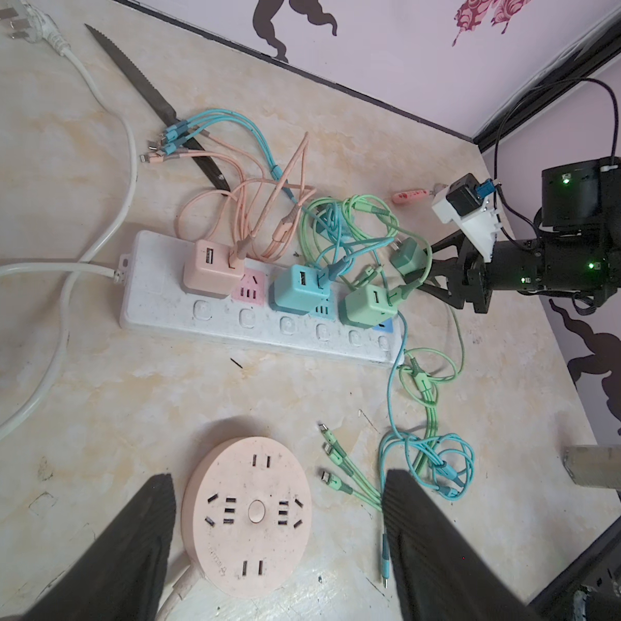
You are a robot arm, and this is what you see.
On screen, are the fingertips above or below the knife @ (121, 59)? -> below
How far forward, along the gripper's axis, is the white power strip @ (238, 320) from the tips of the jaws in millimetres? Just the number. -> 206
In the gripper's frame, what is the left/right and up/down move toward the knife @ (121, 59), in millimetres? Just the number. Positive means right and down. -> [-164, -133]
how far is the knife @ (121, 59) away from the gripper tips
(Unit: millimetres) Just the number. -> 432
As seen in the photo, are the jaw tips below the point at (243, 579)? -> no
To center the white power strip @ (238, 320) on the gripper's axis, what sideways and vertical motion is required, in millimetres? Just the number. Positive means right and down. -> [-33, 68]
